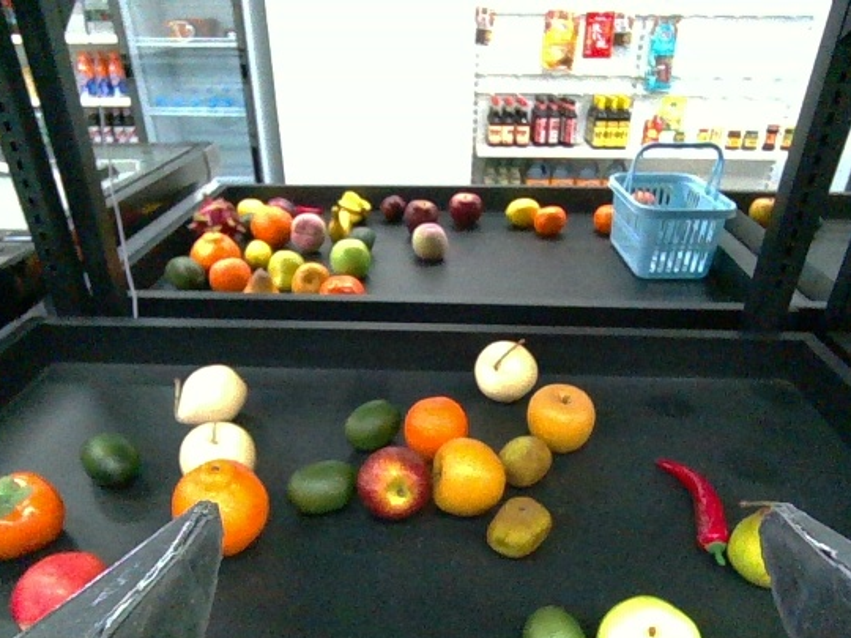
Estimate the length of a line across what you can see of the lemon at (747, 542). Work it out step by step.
Actual span: about 6.1 cm
Edges: (747, 517), (748, 580)
Span in the image = sqrt((748 - 747)^2 + (580 - 517)^2) = 63 px
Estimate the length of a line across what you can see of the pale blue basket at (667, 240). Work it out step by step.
Actual span: about 25.7 cm
Edges: (615, 210), (735, 210)
Span in the image = 735 - 615 = 120 px
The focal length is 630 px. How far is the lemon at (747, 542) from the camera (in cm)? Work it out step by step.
Distance = focal length * actual span / span in the image = 630 * 6.1 / 63 = 61.0 cm
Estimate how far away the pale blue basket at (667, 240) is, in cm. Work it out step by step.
Distance = focal length * actual span / span in the image = 630 * 25.7 / 120 = 134.9 cm
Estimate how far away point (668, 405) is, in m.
0.892
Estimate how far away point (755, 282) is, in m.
0.974
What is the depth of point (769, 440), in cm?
82.2
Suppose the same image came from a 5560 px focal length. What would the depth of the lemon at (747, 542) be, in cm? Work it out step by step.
Distance = focal length * actual span / span in the image = 5560 * 6.1 / 63 = 538.3 cm
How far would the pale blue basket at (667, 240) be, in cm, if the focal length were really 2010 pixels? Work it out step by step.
Distance = focal length * actual span / span in the image = 2010 * 25.7 / 120 = 430.5 cm
